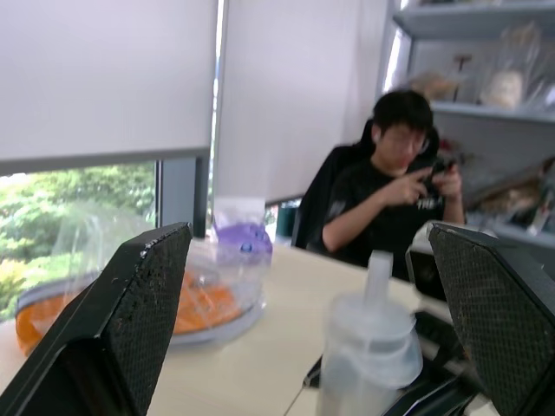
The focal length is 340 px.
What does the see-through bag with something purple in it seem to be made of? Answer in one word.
Plastic

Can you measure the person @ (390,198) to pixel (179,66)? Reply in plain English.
The real-world distance between the person @ (390,198) and pixel (179,66) is approximately 0.666 m.

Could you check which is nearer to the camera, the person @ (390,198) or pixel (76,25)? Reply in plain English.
For the person @ (390,198) versus pixel (76,25), closer to the camera is pixel (76,25).

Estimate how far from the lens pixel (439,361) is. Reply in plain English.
Pixel (439,361) sits 0.177 m from the camera.

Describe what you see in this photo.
A person in a black T-shirt sits in a dark chair behind a pale table, looking down at something dark held in both hands. On the table are a translucent container with a spout and some items in clear plastic, including something orange. Behind are windows with pale blinds and greenery outside, along with grey shelves, and two black gripper fingers show at the sides.

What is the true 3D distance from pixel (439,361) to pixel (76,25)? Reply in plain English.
From pixel (439,361) to pixel (76,25) it is 0.804 m.

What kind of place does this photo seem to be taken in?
It looks like an indoor workspace with a table, storage shelves and windows.

